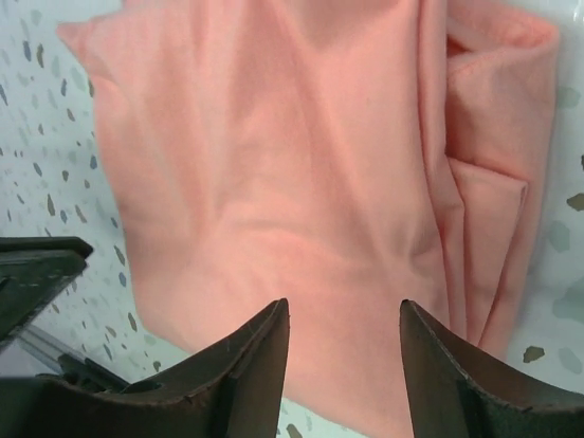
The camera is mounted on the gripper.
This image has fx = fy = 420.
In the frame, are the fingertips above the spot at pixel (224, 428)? Yes.
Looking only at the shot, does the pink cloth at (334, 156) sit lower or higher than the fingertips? Higher.
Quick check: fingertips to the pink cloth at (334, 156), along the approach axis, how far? 0.054 m.
